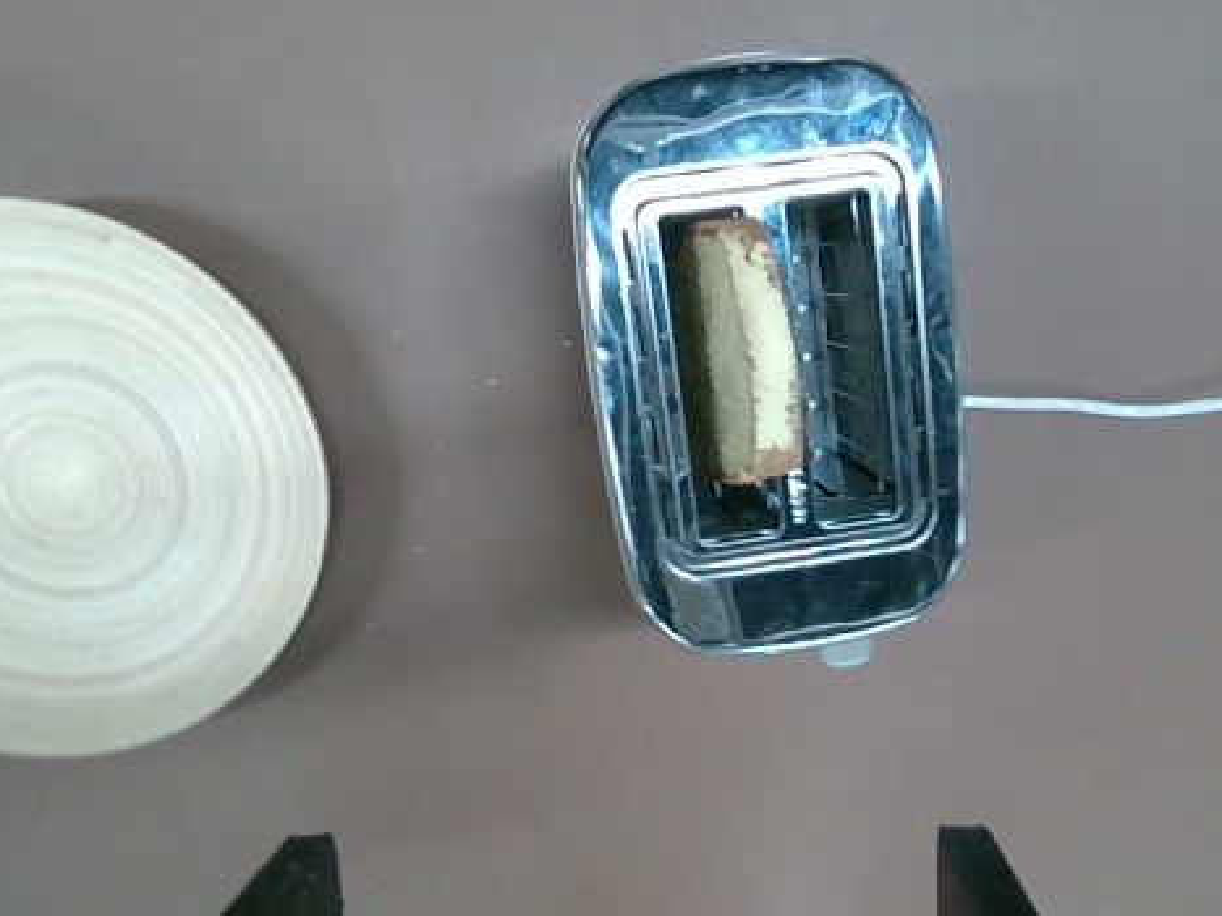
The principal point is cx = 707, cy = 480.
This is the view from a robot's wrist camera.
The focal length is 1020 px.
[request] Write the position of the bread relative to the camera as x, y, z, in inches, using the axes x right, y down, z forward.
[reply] (0.5, -1.9, 15.6)
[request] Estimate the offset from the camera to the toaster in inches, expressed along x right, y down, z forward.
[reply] (1.0, 2.0, 17.3)
